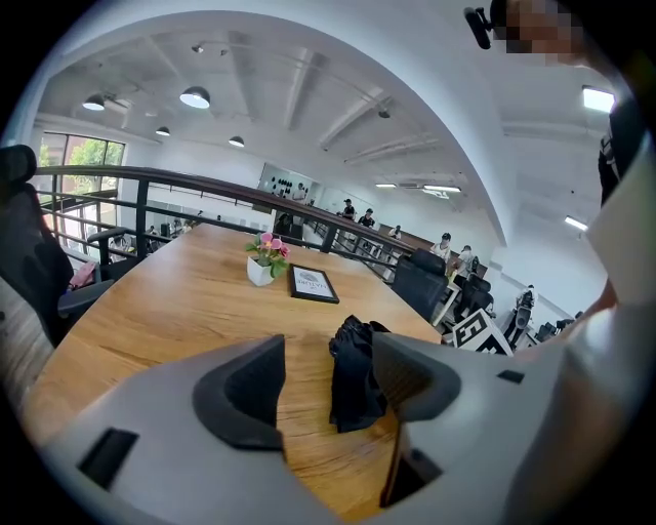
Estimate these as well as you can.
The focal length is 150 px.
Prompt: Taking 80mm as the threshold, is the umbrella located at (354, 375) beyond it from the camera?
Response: Yes

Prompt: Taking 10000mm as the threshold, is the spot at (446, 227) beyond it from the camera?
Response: No

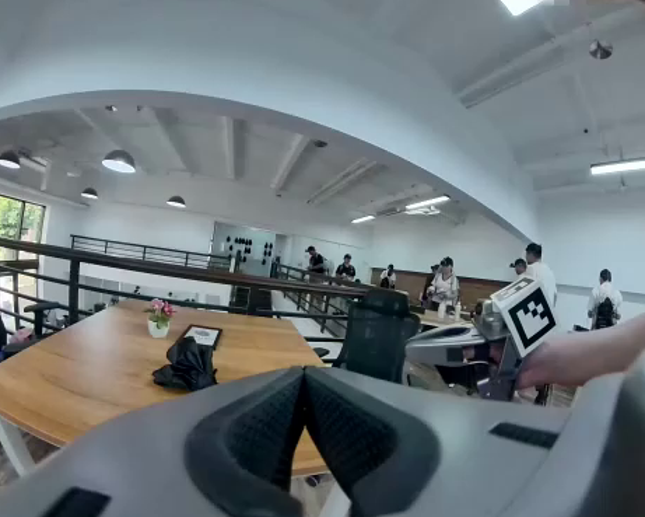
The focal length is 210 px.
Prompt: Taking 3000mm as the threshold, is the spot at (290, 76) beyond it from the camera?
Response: No

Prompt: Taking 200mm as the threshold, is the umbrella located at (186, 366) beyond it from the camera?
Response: Yes

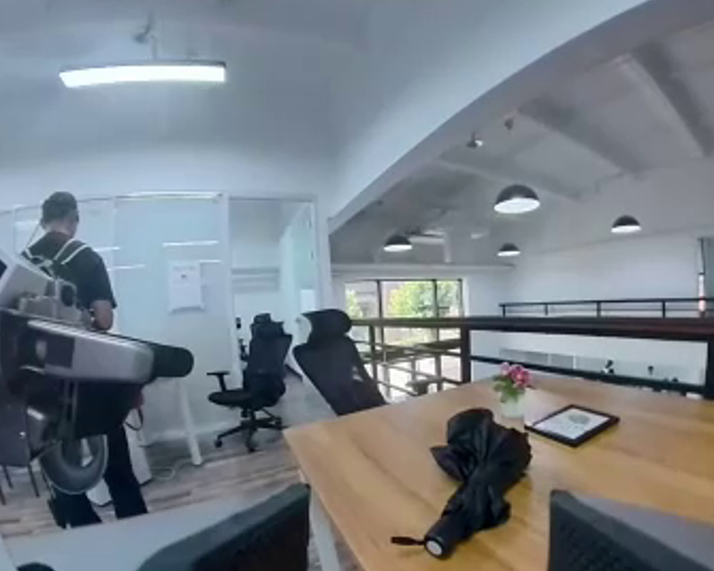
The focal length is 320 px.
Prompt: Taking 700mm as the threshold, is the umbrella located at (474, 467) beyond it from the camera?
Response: No

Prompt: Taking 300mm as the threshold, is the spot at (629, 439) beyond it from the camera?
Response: Yes

